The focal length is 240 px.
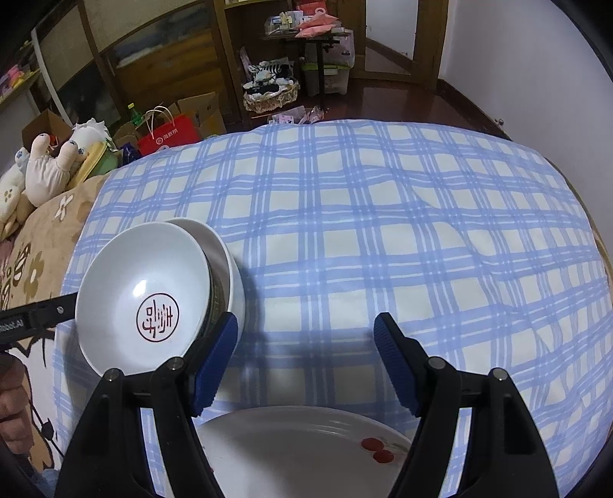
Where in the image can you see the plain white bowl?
(226,264)

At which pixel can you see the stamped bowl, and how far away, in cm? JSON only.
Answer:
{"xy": [144, 302], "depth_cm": 15.3}

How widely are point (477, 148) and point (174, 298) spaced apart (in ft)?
1.335

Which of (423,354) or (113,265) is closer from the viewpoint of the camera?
(423,354)

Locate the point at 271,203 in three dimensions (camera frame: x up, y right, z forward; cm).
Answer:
(5.0, -3.4, 22.9)

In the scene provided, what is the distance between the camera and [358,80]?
1.429 metres

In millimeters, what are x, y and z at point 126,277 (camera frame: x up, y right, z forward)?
(-19, -145, 150)

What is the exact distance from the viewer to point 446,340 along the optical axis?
0.146 metres

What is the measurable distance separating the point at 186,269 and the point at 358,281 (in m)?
0.128

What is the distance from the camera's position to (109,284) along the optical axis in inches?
5.50

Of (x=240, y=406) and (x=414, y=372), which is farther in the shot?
(x=240, y=406)

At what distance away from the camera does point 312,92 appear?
45.42 inches

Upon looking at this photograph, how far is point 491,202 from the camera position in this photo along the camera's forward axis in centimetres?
20.7

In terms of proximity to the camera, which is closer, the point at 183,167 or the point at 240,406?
the point at 240,406

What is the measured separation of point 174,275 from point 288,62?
1.405m

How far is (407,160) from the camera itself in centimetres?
24.7

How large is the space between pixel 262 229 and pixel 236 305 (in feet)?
0.314

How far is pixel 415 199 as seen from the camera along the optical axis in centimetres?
21.5

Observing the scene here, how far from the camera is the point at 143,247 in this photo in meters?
0.151
